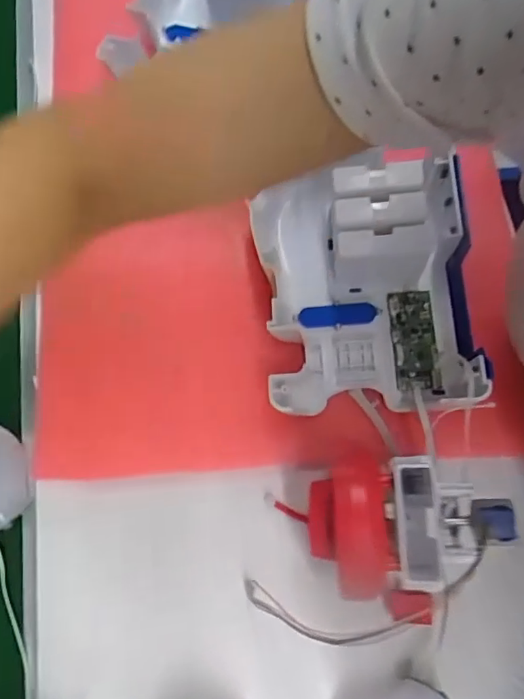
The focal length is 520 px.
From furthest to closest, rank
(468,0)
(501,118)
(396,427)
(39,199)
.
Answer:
(396,427) → (39,199) → (501,118) → (468,0)

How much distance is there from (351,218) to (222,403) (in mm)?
154

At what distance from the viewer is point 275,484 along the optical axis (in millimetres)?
356

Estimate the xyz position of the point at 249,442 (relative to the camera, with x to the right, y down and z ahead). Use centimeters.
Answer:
(-0.9, 6.5, 36.0)

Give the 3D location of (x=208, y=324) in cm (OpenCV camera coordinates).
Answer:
(-3.9, -1.8, 37.6)

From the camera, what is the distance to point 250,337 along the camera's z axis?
0.375 m

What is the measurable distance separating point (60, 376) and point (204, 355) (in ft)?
0.338

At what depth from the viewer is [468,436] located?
375 mm

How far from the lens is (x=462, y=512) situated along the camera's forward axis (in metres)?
0.284

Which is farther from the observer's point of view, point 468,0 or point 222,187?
point 222,187

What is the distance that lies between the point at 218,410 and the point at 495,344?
222 mm

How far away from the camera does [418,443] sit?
0.340m

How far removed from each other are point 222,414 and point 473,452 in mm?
181

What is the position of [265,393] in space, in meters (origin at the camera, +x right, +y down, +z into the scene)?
(0.002, 0.032, 0.368)

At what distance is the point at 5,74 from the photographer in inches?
60.19

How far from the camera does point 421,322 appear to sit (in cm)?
36.8

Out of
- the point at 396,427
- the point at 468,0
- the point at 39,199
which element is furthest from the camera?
the point at 396,427

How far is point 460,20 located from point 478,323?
28.9 centimetres

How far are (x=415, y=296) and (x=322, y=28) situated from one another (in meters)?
0.222

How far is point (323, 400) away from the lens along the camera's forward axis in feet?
1.167

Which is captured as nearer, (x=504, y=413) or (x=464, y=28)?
(x=464, y=28)

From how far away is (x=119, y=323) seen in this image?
0.375m
